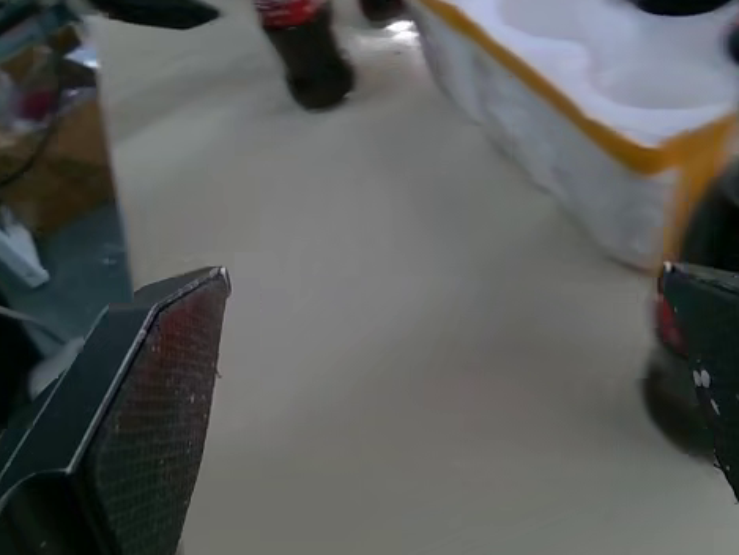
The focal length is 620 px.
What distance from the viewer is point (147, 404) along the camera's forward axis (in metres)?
0.069

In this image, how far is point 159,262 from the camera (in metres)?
0.438

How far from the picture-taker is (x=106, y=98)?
0.589 meters

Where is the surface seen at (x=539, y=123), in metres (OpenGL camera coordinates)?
(0.086, 0.078, -0.312)

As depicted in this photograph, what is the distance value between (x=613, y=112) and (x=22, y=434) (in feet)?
0.804

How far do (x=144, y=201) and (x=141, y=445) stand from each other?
45.0 cm

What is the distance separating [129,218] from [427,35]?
0.261 metres

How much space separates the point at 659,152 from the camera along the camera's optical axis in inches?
9.22

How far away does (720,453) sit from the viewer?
0.287ft

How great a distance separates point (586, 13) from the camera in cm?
31.7

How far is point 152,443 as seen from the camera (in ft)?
0.227

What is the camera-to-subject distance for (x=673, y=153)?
23.5cm

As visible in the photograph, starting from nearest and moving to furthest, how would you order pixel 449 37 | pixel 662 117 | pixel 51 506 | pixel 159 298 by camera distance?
pixel 51 506
pixel 159 298
pixel 662 117
pixel 449 37

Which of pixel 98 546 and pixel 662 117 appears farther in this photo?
pixel 662 117

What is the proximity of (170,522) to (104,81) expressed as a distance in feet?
2.080

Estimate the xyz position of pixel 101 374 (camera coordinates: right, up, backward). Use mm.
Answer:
(-28, -10, -65)

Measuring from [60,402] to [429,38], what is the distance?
15.50 inches

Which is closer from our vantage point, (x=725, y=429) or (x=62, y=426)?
(x=62, y=426)

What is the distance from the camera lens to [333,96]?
19.05 inches

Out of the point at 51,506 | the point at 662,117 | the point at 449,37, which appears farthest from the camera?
the point at 449,37

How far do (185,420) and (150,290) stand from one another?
0.063 feet

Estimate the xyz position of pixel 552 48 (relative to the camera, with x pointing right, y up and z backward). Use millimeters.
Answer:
(86, 107, -287)
